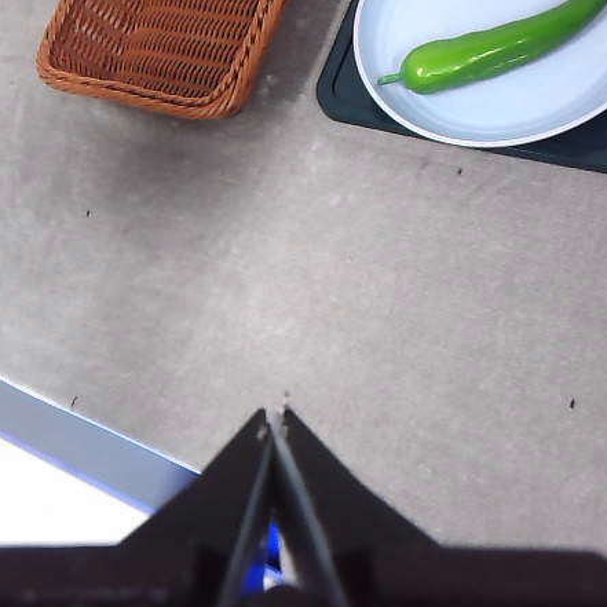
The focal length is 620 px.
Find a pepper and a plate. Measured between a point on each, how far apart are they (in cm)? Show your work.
Pepper: pixel (498, 48), depth ≈ 39.7 cm
Plate: pixel (566, 102), depth ≈ 39.9 cm
Offset in the image plane ≈ 5.5 cm
Depth offset = 39.9 − 39.7 = 0.2 cm
Distance = √(offset in the image plane² + depth offset²) = √(5.5² + 0.2²) = 5.5 cm
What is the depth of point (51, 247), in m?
0.53
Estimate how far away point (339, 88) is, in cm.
46.4
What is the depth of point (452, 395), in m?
0.39
